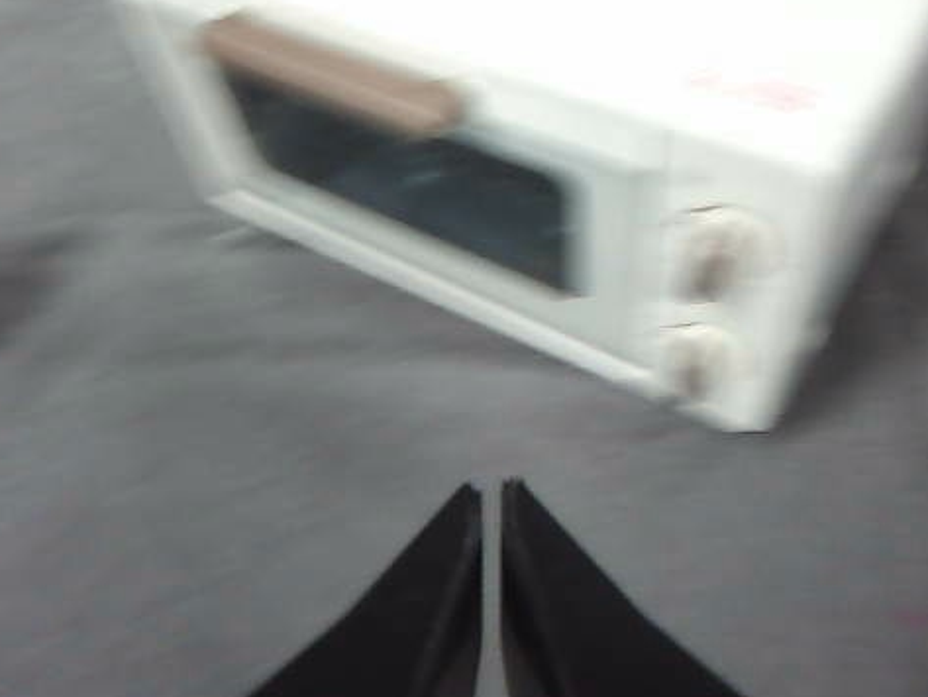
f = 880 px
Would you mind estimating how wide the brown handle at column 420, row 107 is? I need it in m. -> about 0.025 m
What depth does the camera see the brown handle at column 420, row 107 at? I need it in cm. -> about 35.2 cm
